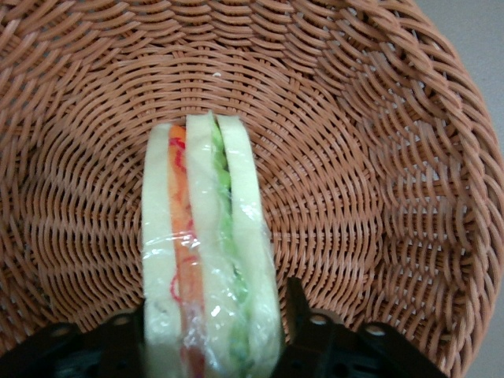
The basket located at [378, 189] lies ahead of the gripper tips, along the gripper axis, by 20mm.
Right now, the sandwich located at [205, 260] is 61mm from the gripper tips.
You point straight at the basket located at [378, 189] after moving 84mm right and 52mm up.
